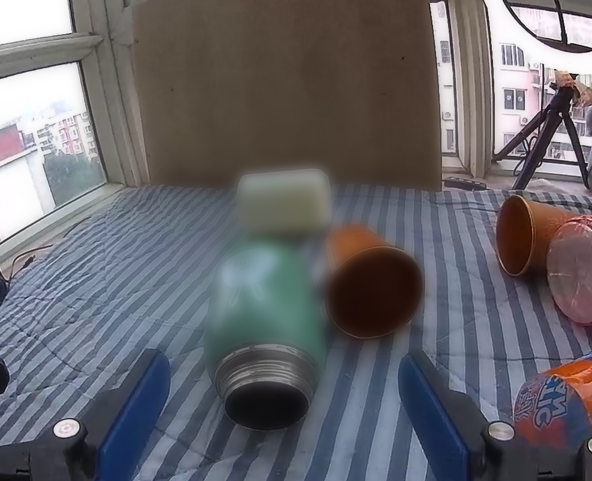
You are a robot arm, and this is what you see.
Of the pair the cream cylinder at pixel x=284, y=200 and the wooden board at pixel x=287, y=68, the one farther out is the wooden board.
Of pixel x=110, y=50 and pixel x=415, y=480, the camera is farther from pixel x=110, y=50.
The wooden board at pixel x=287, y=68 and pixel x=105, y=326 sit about 461 millimetres from each other.
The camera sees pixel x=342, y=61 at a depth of 518 millimetres.
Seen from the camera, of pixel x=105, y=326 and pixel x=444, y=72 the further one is pixel x=444, y=72.
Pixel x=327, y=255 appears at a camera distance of 300 millimetres.
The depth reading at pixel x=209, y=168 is 662 millimetres.
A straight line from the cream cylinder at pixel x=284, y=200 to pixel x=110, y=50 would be 616 millimetres long.
